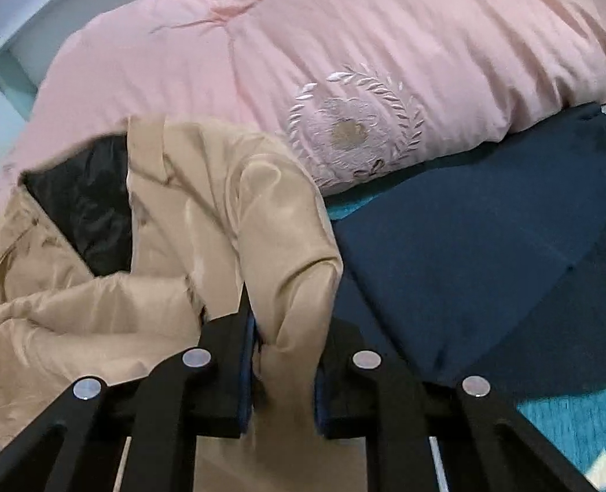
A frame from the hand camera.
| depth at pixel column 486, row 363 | 8.5 in |
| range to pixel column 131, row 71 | 13.1 in |
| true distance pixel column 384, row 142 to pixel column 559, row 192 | 6.9 in |
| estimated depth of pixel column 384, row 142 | 11.8 in |
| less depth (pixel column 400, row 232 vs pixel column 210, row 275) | Pixel column 210, row 275 |
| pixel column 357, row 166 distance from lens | 12.6 in |
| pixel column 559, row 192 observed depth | 10.3 in |
